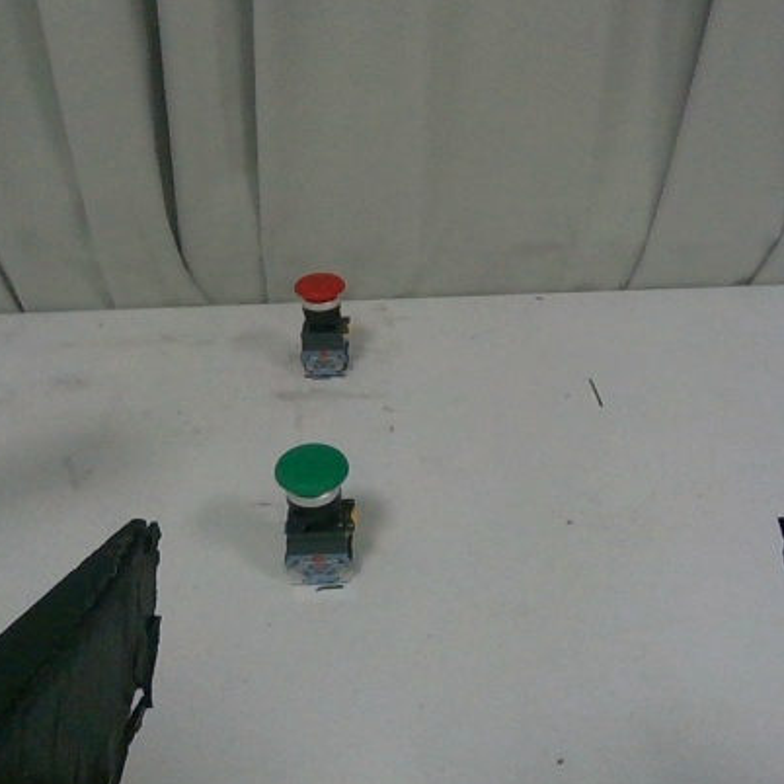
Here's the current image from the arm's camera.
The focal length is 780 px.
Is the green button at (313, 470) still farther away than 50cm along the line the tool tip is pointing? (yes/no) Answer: No
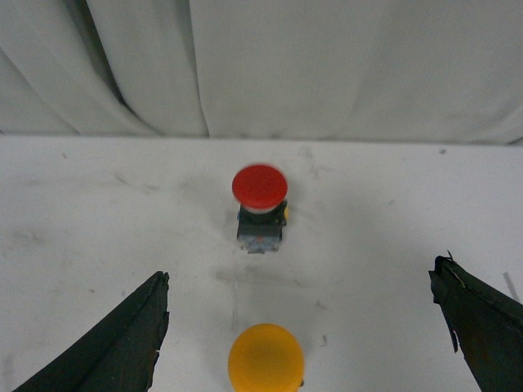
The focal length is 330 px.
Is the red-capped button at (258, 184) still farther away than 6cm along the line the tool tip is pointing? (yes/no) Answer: Yes
